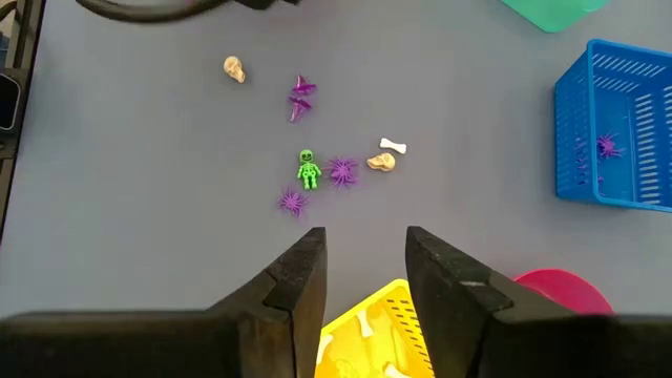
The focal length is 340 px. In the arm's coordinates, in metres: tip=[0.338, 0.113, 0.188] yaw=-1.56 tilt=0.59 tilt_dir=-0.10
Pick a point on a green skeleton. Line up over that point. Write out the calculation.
Green skeleton: at (306, 167)
Going straight down, the gripper lands at: (332, 259)
Offset right in the picture: about -0.024 m
Offset up in the picture: about 0.078 m
Picture right, in the arm's axes = (cos(yaw), sin(yaw)) = (cos(-1.56), sin(-1.56)) = (0.011, -1.000)
Picture up, in the arm's axes = (-sin(yaw), cos(yaw)) = (1.000, 0.011)
Move = offset right * picture right + offset up * picture up = -0.024 * (0.011, -1.000) + 0.078 * (1.000, 0.011) = (0.078, 0.025) m
New position = tip + move = (0.338, 0.113) + (0.078, 0.025) = (0.416, 0.138) m
Distance to move = sqrt(0.078^2 + 0.025^2) = 0.082 m
Lined up already (within 0.02 m)? 0.082 >= 0.02, so no
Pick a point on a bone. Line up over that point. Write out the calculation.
Bone: at (392, 146)
Going straight down, the gripper lands at: (332, 259)
Offset right in the picture: about 0.054 m
Offset up in the picture: about 0.103 m
Picture right, in the arm's axes = (cos(yaw), sin(yaw)) = (cos(-1.56), sin(-1.56)) = (0.011, -1.000)
Picture up, in the arm's axes = (-sin(yaw), cos(yaw)) = (1.000, 0.011)
Move = offset right * picture right + offset up * picture up = 0.054 * (0.011, -1.000) + 0.103 * (1.000, 0.011) = (0.104, -0.053) m
New position = tip + move = (0.338, 0.113) + (0.104, -0.053) = (0.442, 0.060) m
Distance to move = sqrt(0.104^2 + (-0.053)^2) = 0.117 m
Lined up already (within 0.02 m)? 0.117 >= 0.02, so no
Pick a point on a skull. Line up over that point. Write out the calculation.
Skull: at (235, 69)
Going straight down, the gripper lands at: (332, 259)
Offset right in the picture: about -0.089 m
Offset up in the picture: about 0.165 m
Picture right, in the arm's axes = (cos(yaw), sin(yaw)) = (cos(-1.56), sin(-1.56)) = (0.011, -1.000)
Picture up, in the arm's axes = (-sin(yaw), cos(yaw)) = (1.000, 0.011)
Move = offset right * picture right + offset up * picture up = -0.089 * (0.011, -1.000) + 0.165 * (1.000, 0.011) = (0.164, 0.091) m
New position = tip + move = (0.338, 0.113) + (0.164, 0.091) = (0.502, 0.204) m
Distance to move = sqrt(0.164^2 + 0.091^2) = 0.188 m
Lined up already (within 0.02 m)? 0.188 >= 0.02, so no
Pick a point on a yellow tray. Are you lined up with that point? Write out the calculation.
Yellow tray: at (374, 326)
Going straight down, the gripper lands at: (332, 259)
Offset right in the picture: about 0.036 m
Offset up in the picture: about -0.055 m
Picture right, in the arm's axes = (cos(yaw), sin(yaw)) = (cos(-1.56), sin(-1.56)) = (0.011, -1.000)
Picture up, in the arm's axes = (-sin(yaw), cos(yaw)) = (1.000, 0.011)
Move = offset right * picture right + offset up * picture up = 0.036 * (0.011, -1.000) + (-0.055) * (1.000, 0.011) = (-0.055, -0.037) m
New position = tip + move = (0.338, 0.113) + (-0.055, -0.037) = (0.283, 0.076) m
Distance to move = sqrt((-0.055)^2 + (-0.037)^2) = 0.066 m
Lined up (within 0.02 m)? 0.066 >= 0.02, so no
